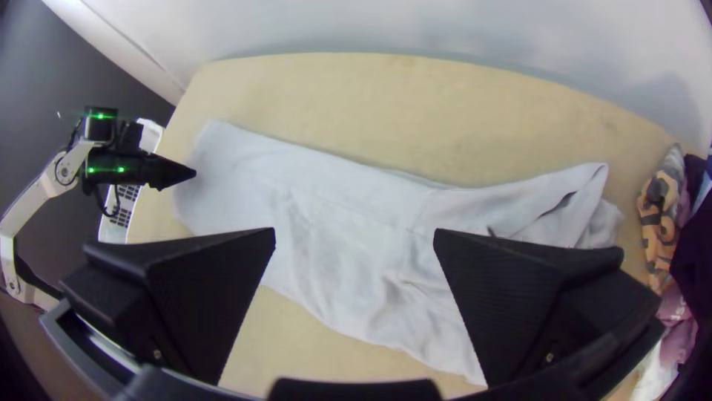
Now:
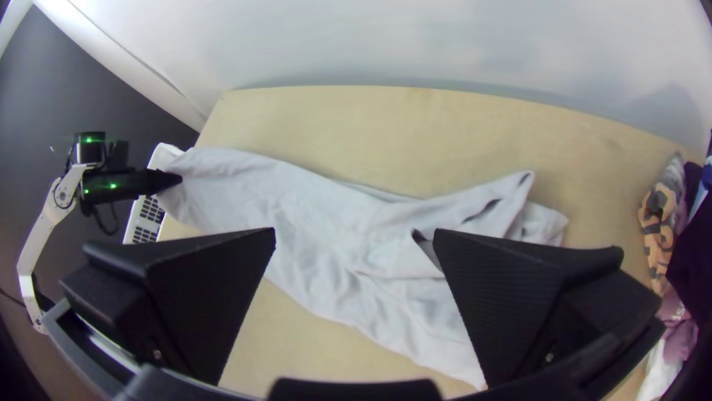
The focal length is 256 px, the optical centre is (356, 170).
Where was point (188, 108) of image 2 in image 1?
[166, 81]
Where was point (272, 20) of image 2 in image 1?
out of view
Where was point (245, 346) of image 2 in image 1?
hidden
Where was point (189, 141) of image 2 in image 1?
[165, 115]
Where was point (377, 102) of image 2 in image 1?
[358, 70]
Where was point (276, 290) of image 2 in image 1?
hidden
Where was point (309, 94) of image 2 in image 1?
[287, 62]
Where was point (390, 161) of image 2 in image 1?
[368, 131]
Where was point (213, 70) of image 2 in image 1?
[193, 41]
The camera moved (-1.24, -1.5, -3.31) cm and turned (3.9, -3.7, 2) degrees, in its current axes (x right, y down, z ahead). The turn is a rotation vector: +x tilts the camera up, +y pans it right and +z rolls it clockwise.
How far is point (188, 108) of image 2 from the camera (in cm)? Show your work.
Match in image 1: (166, 81)
Lens distortion: too large to triangulate
Depth ≈ 102.8 cm
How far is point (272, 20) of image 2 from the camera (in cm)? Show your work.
Match in image 1: out of view, so can't triangulate
Depth ≈ 37.4 cm
